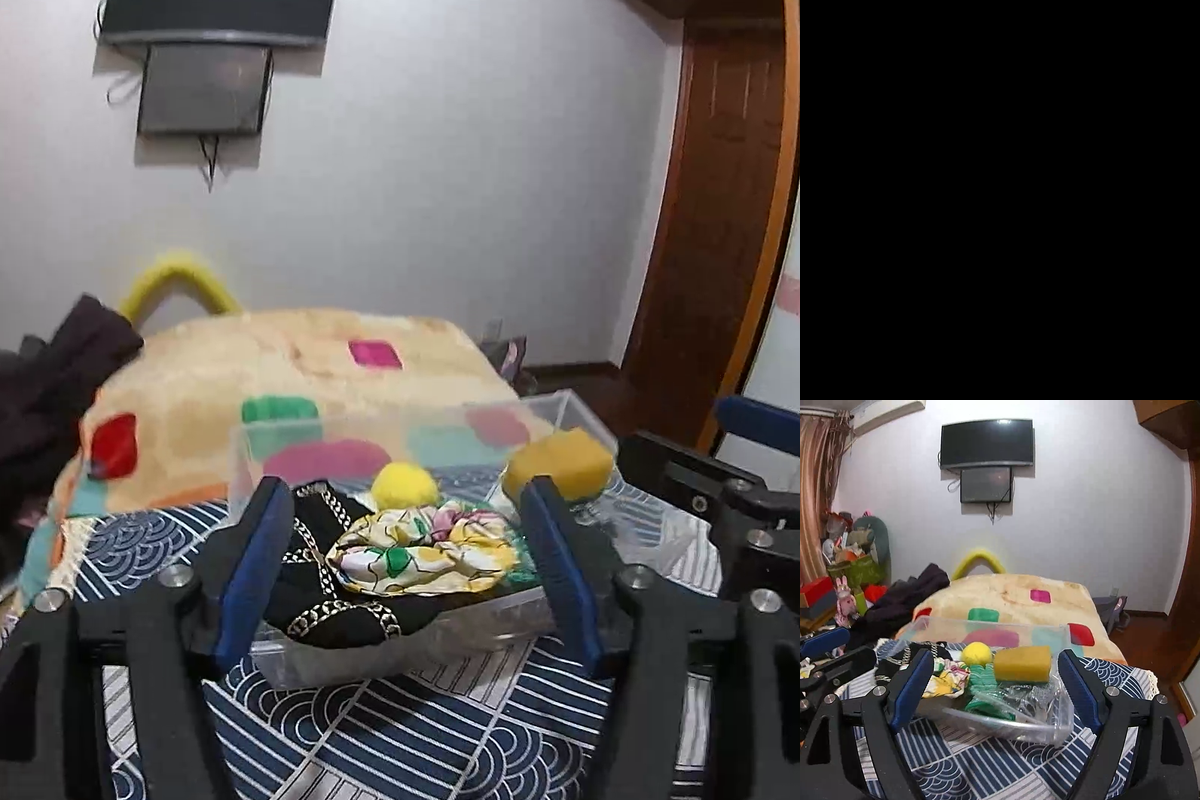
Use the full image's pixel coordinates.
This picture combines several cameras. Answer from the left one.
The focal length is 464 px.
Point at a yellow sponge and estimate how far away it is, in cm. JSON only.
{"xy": [559, 458], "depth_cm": 26.2}
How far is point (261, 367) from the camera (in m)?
0.659
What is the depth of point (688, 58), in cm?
161.9
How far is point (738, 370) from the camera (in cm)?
112.3
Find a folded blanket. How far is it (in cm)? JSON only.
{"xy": [295, 370], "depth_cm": 69.3}
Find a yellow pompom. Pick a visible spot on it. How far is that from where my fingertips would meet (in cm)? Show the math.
Where the fingertips would meet: at (408, 488), depth ≈ 13.1 cm
Yellow pompom: at (405, 485), depth ≈ 30.5 cm
Forward = object depth − fingertip depth = 30.5 − 13.1 = 17.4 cm
Right of the fingertips ≈ -0.2 cm
Down from the fingertips ≈ 4.4 cm
Straight-line distance = √(forward² + right² + down²) = √(17.4² + (-0.2)² + 4.4²) = 17.9 cm
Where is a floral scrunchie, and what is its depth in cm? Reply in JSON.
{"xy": [431, 553], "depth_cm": 18.7}
